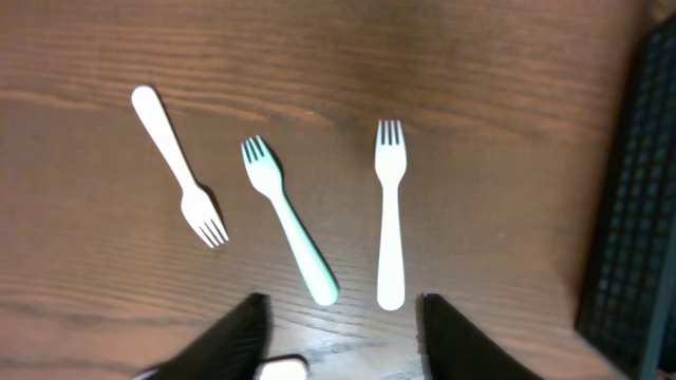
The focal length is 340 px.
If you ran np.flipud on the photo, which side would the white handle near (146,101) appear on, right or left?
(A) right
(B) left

B

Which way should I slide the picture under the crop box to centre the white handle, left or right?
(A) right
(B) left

A

